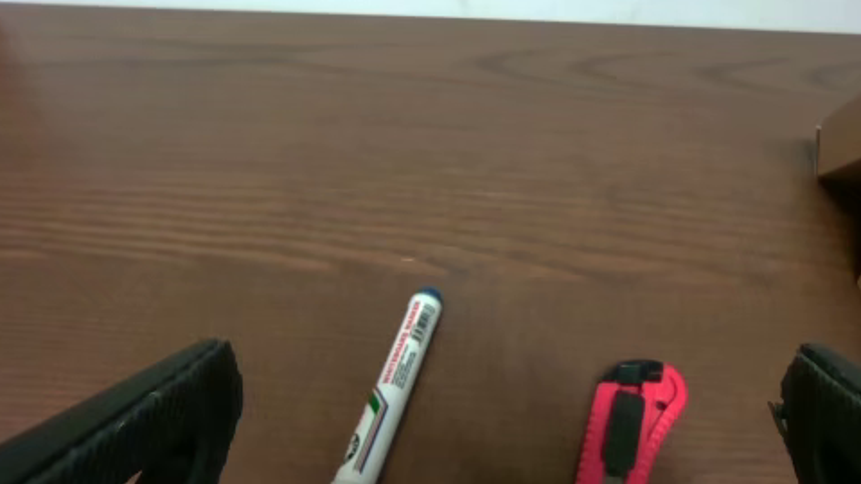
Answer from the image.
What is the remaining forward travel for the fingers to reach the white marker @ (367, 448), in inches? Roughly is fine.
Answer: 3 inches ahead.
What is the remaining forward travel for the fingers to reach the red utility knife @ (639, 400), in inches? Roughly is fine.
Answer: 4 inches ahead.
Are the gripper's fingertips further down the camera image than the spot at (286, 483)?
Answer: No.
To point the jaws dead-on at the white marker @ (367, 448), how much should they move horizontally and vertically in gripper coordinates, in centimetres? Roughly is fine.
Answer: Shift 5 centimetres left and 12 centimetres down.
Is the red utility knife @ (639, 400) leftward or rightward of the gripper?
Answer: Hmm, right.
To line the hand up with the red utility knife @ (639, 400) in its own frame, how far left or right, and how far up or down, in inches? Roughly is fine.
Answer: You'd move 2 inches right and 5 inches down.
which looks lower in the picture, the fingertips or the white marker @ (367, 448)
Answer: In the picture, the white marker @ (367, 448) appears lower than the fingertips.
